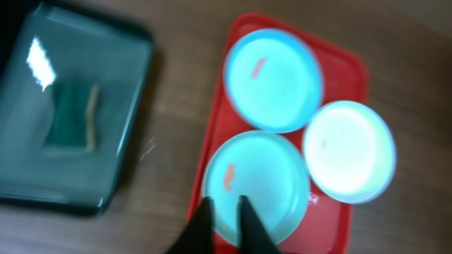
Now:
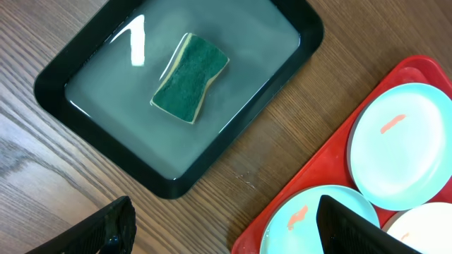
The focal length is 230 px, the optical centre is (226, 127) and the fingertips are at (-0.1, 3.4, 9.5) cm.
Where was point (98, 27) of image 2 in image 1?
out of view
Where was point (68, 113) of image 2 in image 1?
out of view
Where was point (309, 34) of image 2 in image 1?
[147, 41]
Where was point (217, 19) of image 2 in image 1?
[71, 62]
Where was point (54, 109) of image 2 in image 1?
out of view
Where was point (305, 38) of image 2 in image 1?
[148, 45]
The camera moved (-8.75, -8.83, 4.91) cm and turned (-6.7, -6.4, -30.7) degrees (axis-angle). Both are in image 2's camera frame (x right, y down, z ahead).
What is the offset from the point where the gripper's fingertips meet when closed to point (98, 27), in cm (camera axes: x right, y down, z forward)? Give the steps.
Same point in image 1: out of view, so can't triangulate
Estimated depth ≈ 23.0 cm
Right of the camera ≈ -12.9 cm
Down from the camera ≈ -10.2 cm
From the fingertips = (right, down, depth) - fingertips = (-12.9, -10.2, 23.0) - (-0.1, 3.4, 9.5) = (-12.8, -13.6, 13.5) cm
Is that point where the fingertips would close? no
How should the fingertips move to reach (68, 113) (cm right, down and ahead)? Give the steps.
Same point in image 1: out of view, so can't triangulate
Estimated depth ≈ 25.0 cm
Right of the camera ≈ -17.4 cm
Down from the camera ≈ -1.5 cm
From the fingertips = (right, down, depth) - fingertips = (-17.4, -1.5, 25.0) - (-0.1, 3.4, 9.5) = (-17.3, -4.9, 15.5) cm
Is that point where the fingertips would close? no
